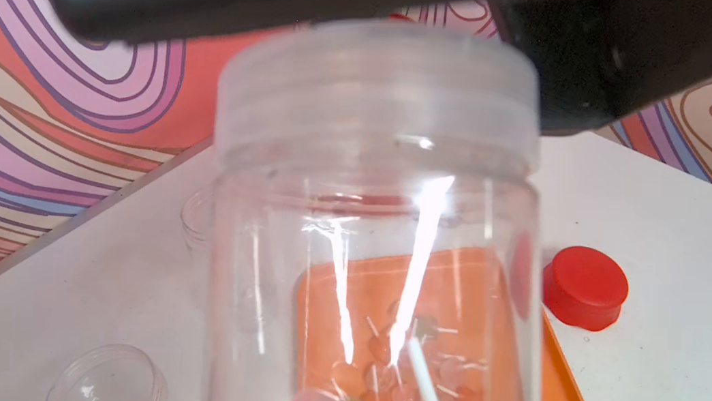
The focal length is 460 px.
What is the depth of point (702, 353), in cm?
39.2
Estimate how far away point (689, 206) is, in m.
0.508
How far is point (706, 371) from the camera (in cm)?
38.2
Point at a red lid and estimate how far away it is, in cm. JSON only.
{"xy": [584, 281], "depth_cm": 40.5}
